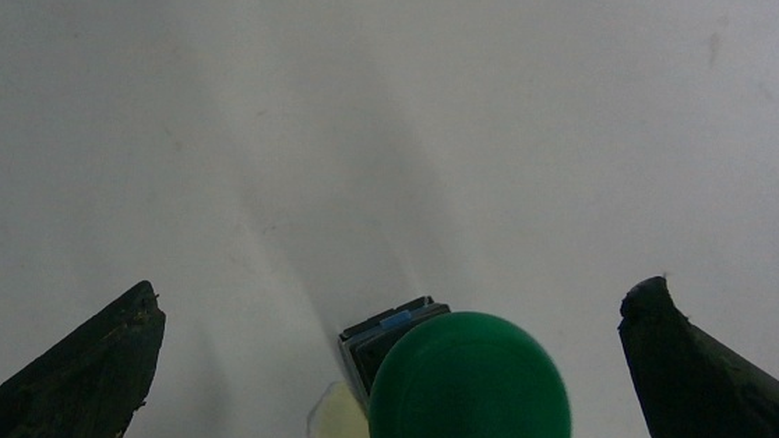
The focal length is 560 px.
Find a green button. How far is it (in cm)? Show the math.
Pixel: (469, 408)
Edge pixels: (369, 405), (568, 405)
Size in the image = 568 − 369 = 199 px
Actual size ≈ 3.6 cm
Depth = focal length × actual size ÷ size in the image = 560 × 3.6 ÷ 199 = 10.1 cm
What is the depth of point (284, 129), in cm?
19.0
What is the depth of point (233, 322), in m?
0.174
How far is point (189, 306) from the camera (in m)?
0.174
